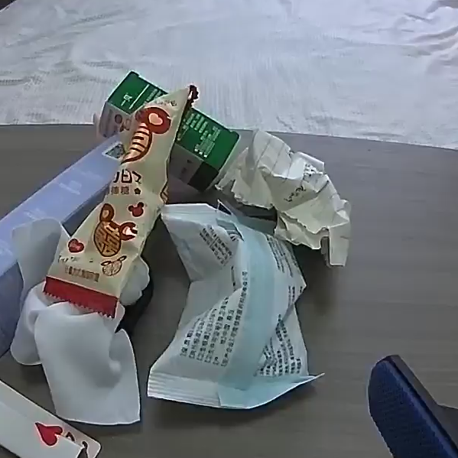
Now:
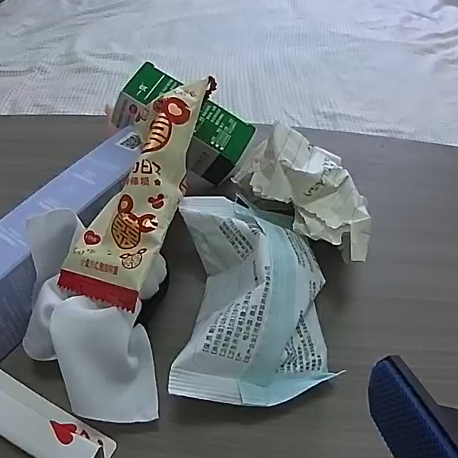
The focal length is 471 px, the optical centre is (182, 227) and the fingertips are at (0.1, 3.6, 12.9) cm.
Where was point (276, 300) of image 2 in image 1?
[253, 305]
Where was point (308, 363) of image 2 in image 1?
[287, 366]
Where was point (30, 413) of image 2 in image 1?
[16, 415]
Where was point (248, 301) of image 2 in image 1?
[225, 306]
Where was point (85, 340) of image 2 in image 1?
[68, 345]
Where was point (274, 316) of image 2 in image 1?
[251, 321]
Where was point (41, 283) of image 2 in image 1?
[28, 290]
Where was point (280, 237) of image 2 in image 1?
[260, 242]
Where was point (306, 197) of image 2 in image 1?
[288, 203]
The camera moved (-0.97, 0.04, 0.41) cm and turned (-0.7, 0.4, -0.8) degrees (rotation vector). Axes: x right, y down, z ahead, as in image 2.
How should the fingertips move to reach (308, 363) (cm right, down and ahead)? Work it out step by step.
Same point in image 1: (287, 366)
Lens distortion: significant, but it mostly cancels in the depth
Corrected for the turn = (287, 366) rotated by (0.7, -0.4, 0.8) degrees = (281, 361)
Disparity in x = 281 - 308 = -27 px
Pixels from centre = 281 - 182 = 99 px
Depth = (focal length * move right - pixels from centre * move ahead) / disparity = (471 * (-0.97) - 99 * 0.41) / (-27) = (-456.87 - 40.59) / (-27) = -497.46 / (-27) = 18.4 cm
Right of the camera ≈ 5.2 cm
Down from the camera ≈ 5.6 cm
From the fingertips = (right, down, depth) - fingertips = (5.2, 5.6, 18.4) - (0.1, 3.6, 12.9) = (5.1, 2.0, 5.5) cm
Is that point where the fingertips would close? no
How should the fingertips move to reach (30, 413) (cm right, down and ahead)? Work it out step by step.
Same point in image 1: (16, 415)
Lens distortion: too large to triangulate
Depth ≈ 17.3 cm
Right of the camera ≈ -6.2 cm
Down from the camera ≈ 7.5 cm
From the fingertips = (right, down, depth) - fingertips = (-6.2, 7.5, 17.3) - (0.1, 3.6, 12.9) = (-6.3, 3.9, 4.4) cm
Is that point where the fingertips would close? no
